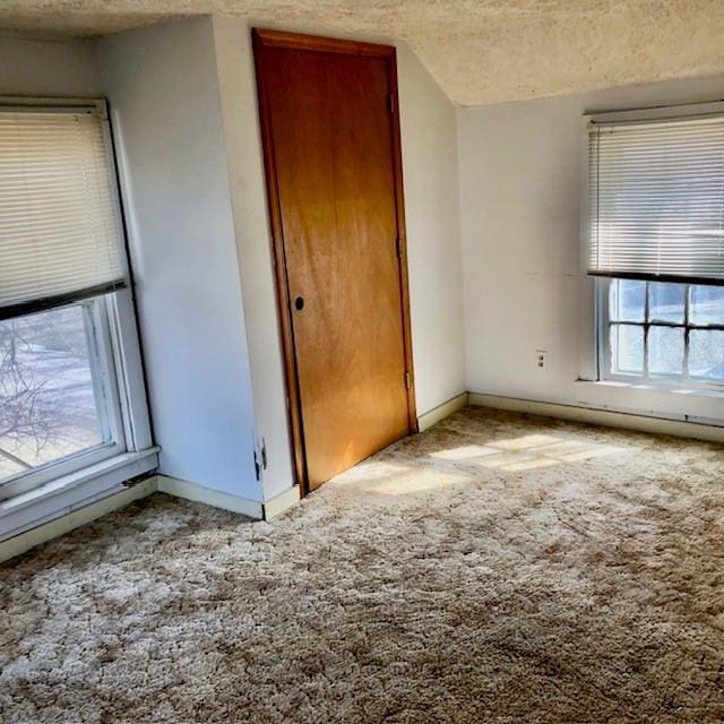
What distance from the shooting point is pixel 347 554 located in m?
3.13

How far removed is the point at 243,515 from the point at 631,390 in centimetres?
212

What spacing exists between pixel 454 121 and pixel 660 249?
1.34 m

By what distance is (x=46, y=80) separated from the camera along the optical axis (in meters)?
3.25

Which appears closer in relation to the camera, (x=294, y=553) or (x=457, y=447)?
(x=294, y=553)

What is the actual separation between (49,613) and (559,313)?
2911mm

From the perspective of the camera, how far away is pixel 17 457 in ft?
11.0

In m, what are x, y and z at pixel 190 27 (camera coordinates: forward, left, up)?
(3.08, 0.66, 1.29)

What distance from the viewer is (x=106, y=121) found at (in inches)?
136

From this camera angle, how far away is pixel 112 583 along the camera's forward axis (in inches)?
120

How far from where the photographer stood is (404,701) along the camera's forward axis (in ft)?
7.53

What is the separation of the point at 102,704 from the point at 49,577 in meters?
0.88

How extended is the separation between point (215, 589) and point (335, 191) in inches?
71.9

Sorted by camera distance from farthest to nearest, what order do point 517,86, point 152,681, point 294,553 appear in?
point 517,86 → point 294,553 → point 152,681

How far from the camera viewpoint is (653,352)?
4.15 m

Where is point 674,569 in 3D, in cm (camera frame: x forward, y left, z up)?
(287, -112, -74)

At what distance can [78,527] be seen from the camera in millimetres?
3516

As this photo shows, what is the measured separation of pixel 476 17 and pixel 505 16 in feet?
0.39

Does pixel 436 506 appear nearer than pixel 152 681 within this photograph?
No

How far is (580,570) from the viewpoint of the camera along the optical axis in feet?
9.52

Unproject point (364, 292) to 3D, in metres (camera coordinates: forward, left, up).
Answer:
(3.91, -0.01, 0.34)

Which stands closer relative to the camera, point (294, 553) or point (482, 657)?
point (482, 657)

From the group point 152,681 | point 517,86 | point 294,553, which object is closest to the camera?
point 152,681
